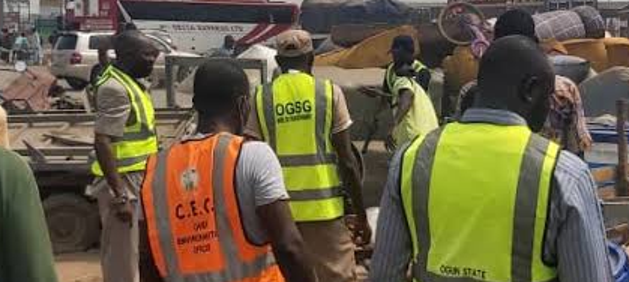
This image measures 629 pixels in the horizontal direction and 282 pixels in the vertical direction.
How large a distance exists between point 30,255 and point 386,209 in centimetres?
103

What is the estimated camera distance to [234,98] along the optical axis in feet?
10.8

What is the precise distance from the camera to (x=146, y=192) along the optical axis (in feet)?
10.5

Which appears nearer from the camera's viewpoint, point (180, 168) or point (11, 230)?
point (11, 230)

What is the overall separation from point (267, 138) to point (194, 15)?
1007 inches

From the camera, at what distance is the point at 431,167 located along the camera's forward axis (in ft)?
8.62

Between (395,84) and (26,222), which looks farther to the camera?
(395,84)

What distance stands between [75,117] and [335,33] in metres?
7.73

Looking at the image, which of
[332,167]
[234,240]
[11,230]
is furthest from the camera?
[332,167]

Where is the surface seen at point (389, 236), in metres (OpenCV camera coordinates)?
(0.23, 0.29, 2.80)

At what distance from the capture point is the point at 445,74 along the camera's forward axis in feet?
34.8

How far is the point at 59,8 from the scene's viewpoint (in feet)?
175

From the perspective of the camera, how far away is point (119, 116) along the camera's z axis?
554 centimetres

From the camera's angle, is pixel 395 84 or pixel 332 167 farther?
pixel 395 84

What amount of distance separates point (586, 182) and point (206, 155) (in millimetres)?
1223

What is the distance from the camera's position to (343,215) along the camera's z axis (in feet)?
16.1

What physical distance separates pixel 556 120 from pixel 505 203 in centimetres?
329

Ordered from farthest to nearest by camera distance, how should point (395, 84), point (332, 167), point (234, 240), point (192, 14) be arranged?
point (192, 14), point (395, 84), point (332, 167), point (234, 240)

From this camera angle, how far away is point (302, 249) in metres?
3.10

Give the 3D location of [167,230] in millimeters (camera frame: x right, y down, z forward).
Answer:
(-494, 299, 3114)

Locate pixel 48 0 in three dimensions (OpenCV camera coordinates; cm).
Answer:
(-1542, -814, 5318)

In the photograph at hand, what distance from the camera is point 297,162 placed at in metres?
4.75

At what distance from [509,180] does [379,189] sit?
19.9 ft
